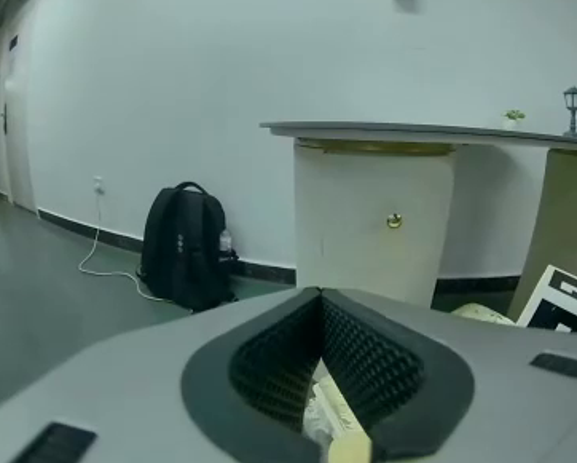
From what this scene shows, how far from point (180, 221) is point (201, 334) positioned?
0.978 metres

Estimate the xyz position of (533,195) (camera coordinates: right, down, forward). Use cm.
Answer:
(104.4, -8.8, 72.6)

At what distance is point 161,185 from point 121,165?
0.340 metres

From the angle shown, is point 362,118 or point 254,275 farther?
point 254,275

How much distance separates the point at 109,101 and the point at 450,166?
1699 mm

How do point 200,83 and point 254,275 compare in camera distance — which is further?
point 254,275

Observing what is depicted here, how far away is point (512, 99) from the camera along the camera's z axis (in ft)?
2.006

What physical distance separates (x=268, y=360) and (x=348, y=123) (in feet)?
0.998

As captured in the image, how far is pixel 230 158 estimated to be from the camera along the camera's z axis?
1.044 metres

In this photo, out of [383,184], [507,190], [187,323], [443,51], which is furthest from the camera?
[507,190]

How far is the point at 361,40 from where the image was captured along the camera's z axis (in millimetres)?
697

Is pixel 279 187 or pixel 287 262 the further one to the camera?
pixel 287 262

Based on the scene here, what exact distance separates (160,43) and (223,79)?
45.7 cm

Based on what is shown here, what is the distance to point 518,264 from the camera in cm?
86.4

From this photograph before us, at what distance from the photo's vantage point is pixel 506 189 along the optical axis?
754mm

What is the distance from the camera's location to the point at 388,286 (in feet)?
1.581

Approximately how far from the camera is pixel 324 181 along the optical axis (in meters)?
0.437

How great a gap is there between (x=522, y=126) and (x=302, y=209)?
0.809 m

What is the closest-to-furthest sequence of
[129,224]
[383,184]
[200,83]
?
[383,184] < [200,83] < [129,224]

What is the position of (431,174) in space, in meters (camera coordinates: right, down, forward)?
(0.256, -0.093, 0.377)

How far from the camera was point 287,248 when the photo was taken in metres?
1.136

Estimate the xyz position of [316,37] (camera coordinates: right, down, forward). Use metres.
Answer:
(0.091, -0.750, 0.736)

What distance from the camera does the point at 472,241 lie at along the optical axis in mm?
887
